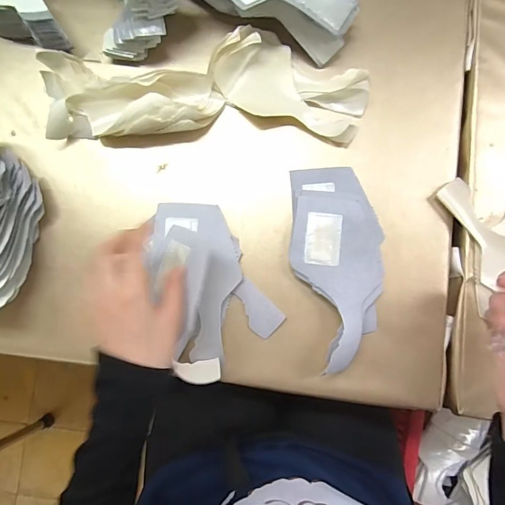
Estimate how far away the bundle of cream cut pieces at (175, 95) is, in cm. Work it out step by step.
Endpoints: (42, 78), (368, 87)
Real size ≈ 35.2 cm
Apparent size = √((368 − 42)² + (87 − 78)²) = 326 px
Focal length ≈ 370 px
Depth = focal length × real size ÷ apparent size = 370 × 35.2 ÷ 326 = 40.0 cm
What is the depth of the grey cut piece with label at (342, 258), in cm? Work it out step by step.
Endpoints: (335, 167), (335, 373)
Real size ≈ 21.4 cm
Apparent size = 373 − 167 = 206 px
Depth = focal length × real size ÷ apparent size = 370 × 21.4 ÷ 206 = 38.4 cm
